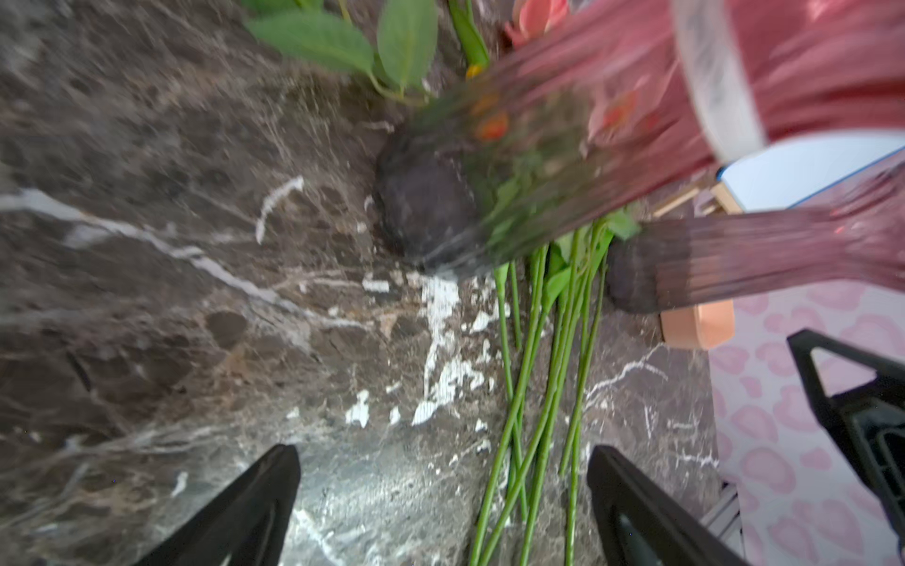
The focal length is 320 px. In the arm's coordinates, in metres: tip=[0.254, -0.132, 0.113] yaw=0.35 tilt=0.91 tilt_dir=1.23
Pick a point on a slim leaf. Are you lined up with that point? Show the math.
Slim leaf: at (407, 28)
Spot straight below the gripper: (324, 408)
Error right in the image ≈ 0.011 m
Error up in the image ≈ 0.184 m
Image right, in the arm's axes = (cos(yaw), sin(yaw)) = (cos(0.35), sin(0.35)) = (0.939, 0.343)
Image up, in the arm's axes = (-sin(yaw), cos(yaw)) = (-0.343, 0.939)
Move = error right × image right + error up × image up = 0.011 × (0.939, 0.343) + 0.184 × (-0.343, 0.939) = (-0.053, 0.177) m
Target = tip + move = (0.254, -0.132) + (-0.053, 0.177) = (0.201, 0.045) m
Distance to move = √((-0.053)² + 0.177²) = 0.185 m
Lined up (within 0.02 m)? 0.185 ≥ 0.02, so no
